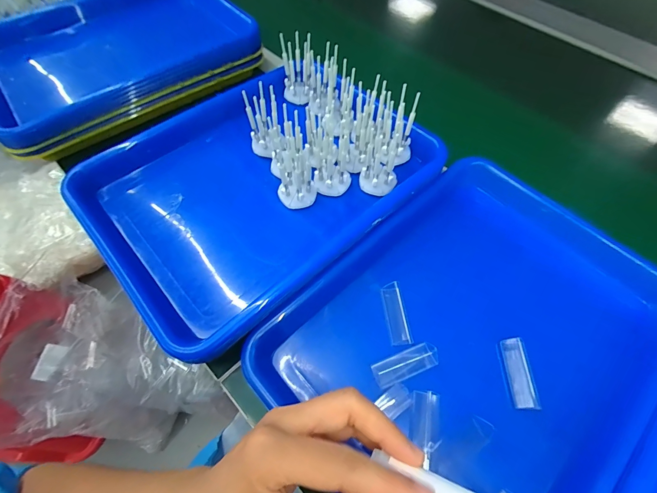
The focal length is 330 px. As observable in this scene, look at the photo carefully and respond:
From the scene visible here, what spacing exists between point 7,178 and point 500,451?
1092mm

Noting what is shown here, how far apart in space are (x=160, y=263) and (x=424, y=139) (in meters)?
0.296

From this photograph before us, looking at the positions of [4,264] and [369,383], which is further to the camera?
[4,264]

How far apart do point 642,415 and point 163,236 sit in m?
0.414

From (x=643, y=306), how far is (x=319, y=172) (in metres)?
0.315

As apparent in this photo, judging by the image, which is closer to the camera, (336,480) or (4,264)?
(336,480)

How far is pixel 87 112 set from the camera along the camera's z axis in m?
0.362

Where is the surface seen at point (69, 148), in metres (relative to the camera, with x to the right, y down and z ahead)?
(-0.280, -0.106, 0.358)

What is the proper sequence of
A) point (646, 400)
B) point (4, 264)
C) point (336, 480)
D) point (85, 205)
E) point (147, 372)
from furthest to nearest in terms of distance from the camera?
point (4, 264), point (147, 372), point (85, 205), point (646, 400), point (336, 480)

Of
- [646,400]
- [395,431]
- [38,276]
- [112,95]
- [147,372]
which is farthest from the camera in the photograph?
[147,372]

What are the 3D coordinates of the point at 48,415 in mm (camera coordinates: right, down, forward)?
(-500, 303, 591)

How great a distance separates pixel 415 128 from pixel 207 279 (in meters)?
0.263

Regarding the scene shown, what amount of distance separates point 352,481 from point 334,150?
0.298 m

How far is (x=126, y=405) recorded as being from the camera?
0.672 metres

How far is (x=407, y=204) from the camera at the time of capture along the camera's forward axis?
33.8cm

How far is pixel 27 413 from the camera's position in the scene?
589mm

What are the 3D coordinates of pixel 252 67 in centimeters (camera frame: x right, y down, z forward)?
(-11.0, -25.8, 47.5)

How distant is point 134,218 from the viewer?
0.322 meters

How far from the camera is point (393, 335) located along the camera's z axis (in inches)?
11.55

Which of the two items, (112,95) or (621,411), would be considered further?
(112,95)

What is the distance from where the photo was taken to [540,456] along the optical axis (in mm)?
250

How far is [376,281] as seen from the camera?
320 mm

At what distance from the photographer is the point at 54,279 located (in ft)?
1.982
